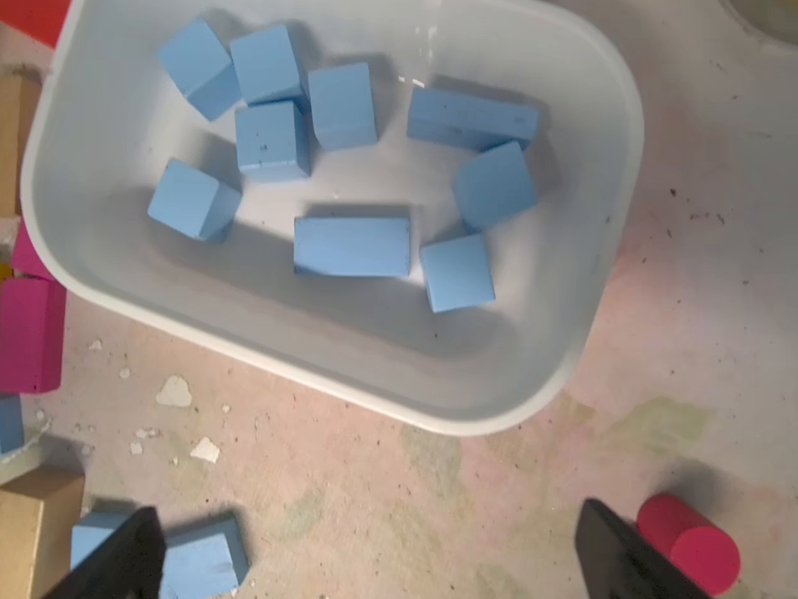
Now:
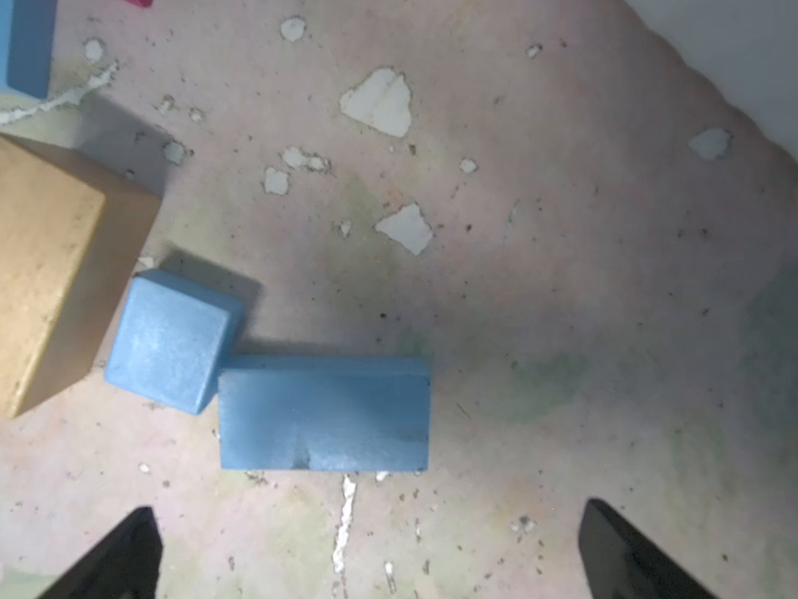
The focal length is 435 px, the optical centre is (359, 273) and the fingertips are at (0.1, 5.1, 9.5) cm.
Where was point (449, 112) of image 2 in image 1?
[208, 385]
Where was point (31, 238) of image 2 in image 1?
[18, 529]
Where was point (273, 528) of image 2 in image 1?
out of view
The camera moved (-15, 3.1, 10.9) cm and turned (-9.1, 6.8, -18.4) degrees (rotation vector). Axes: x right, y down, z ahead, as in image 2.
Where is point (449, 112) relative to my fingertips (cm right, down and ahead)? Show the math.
In image 1: (208, 385)
Lens distortion: small
Corrected for the turn = (208, 385) rotated by (9.1, -6.8, 18.4) degrees = (134, 256)
Disparity in x = 134 − 449 = -315 px
Pixels from centre = 134 − 359 = -225 px
Depth = (focal length × move right − pixels from centre × move ahead) / disparity = (435 × (-15) − (-225) × 10.9) / (-315) = (-6525 − (-2452.5)) / (-315) = -4072.5 / (-315) = 12.9 cm
Right of the camera ≈ 2.7 cm
Down from the camera ≈ -4.5 cm
Offset = (right, down, depth) − fingertips = (2.7, -4.5, 12.9) − (0.1, 5.1, 9.5) = (2.6, -9.6, 3.4) cm
Is that point where the fingertips would close? no
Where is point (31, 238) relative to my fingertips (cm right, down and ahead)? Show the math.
In image 1: (18, 529)
Lens distortion: small
Corrected for the turn = (18, 529) rotated by (9.1, -6.8, 18.4) degrees = (-108, 337)
Disparity in x = -108 − 31 = -139 px
Pixels from centre = -108 − 359 = -467 px
Depth = (focal length × move right − pixels from centre × move ahead) / disparity = (435 × (-15) − (-467) × 10.9) / (-139) = (-6525 − (-5090.3)) / (-139) = -1434.7 / (-139) = 10.3 cm
Right of the camera = (x − centre x) × depth / focal length = (31 − 359) × 10.3 / 435 = -7.8 cm
Down from the camera = (y − centre y) × depth / focal length = (238 − 273) × 10.3 / 435 = -0.8 cm
Offset = (right, down, depth) − fingertips = (-7.8, -0.8, 10.3) − (0.1, 5.1, 9.5) = (-7.9, -5.9, 0.8) cm
Is that point where the fingertips would close? no
